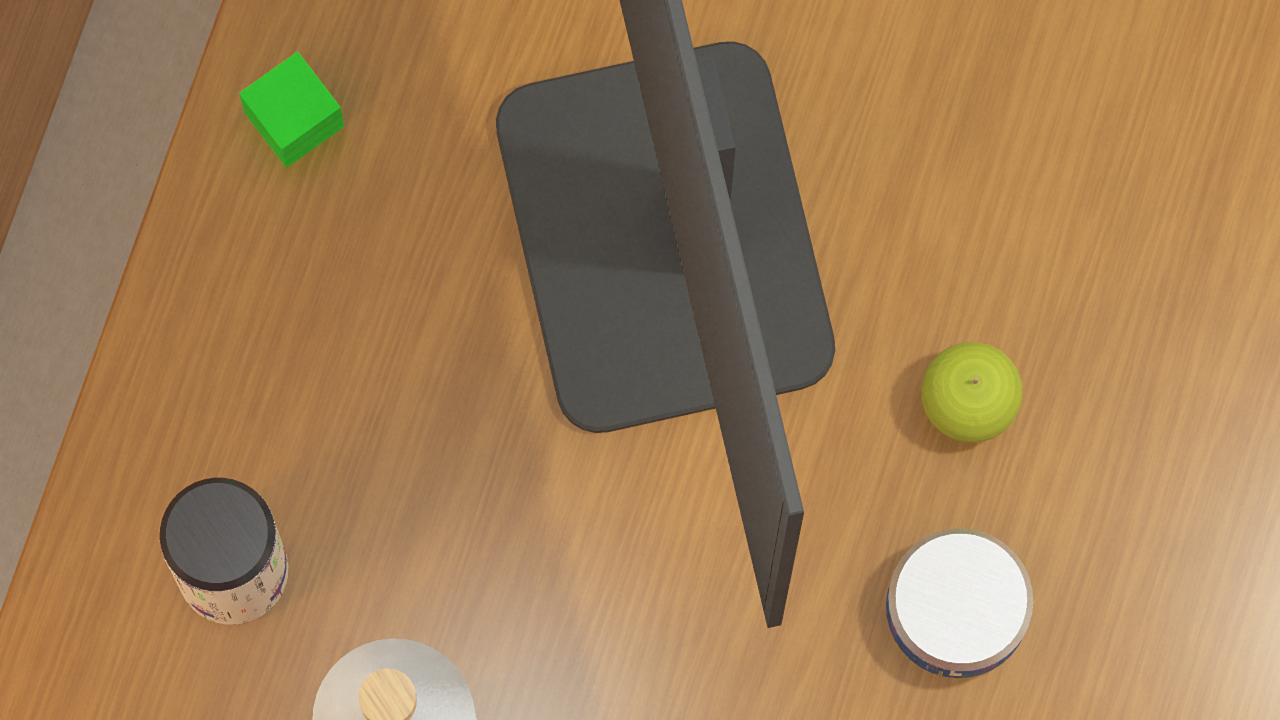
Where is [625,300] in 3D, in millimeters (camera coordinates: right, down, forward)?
(-9, -36, 2903)

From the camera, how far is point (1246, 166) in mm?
2934

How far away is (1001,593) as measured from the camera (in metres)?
2.839

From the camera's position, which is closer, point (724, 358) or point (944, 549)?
point (724, 358)

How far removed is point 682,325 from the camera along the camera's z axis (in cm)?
290.0

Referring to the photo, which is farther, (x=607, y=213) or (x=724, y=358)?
(x=607, y=213)

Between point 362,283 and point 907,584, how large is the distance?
37.7cm

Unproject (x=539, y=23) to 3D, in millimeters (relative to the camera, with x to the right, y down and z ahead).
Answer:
(-61, -205, 2951)

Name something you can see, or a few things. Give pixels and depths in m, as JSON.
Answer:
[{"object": "cube", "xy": [292, 109], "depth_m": 2.893}]

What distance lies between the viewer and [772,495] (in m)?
2.461

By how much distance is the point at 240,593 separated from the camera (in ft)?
9.099

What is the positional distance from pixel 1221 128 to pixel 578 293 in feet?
1.325

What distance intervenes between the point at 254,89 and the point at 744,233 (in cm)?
30.6

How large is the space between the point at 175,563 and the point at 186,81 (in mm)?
1138

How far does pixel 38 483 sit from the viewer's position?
376.3 centimetres

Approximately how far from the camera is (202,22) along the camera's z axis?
12.619 ft

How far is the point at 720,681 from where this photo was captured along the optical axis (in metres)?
2.862
